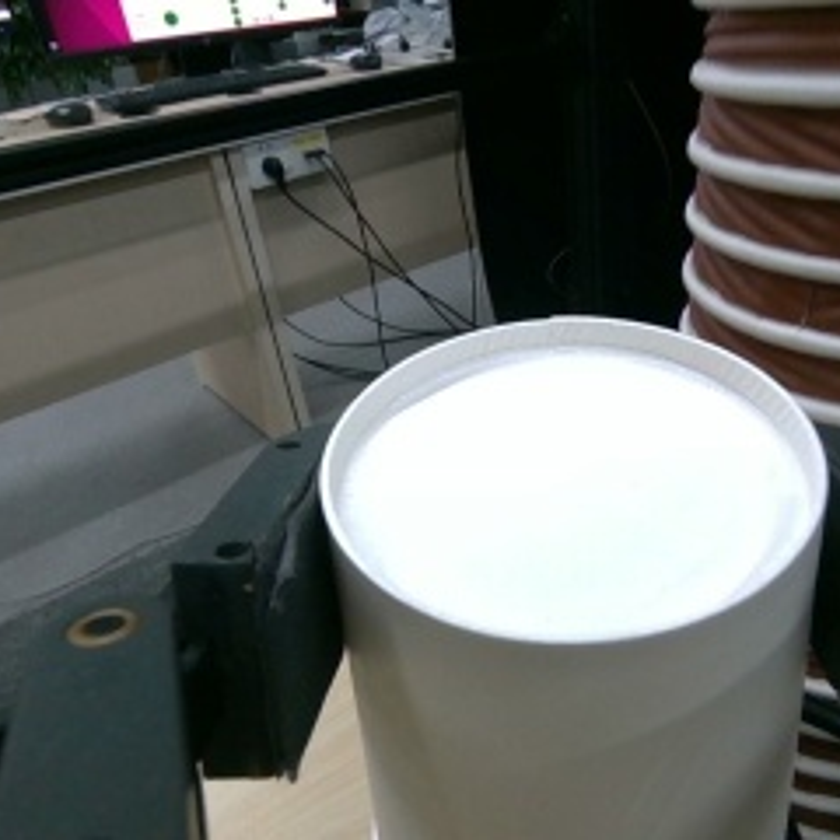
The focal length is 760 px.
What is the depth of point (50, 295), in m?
1.275
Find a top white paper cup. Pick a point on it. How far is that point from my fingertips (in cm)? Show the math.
Where the fingertips would meet: at (571, 471), depth ≈ 11.4 cm
Top white paper cup: at (572, 579), depth ≈ 7.6 cm
Ahead = object depth - fingertip depth = 7.6 - 11.4 = -3.8 cm
Right of the fingertips ≈ -0.3 cm
Down from the fingertips ≈ 0.8 cm
Total distance = √(ahead² + right² + down²) = √((-3.8)² + (-0.3)² + 0.8²) = 3.9 cm
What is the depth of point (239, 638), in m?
0.070
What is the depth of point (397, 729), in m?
0.081
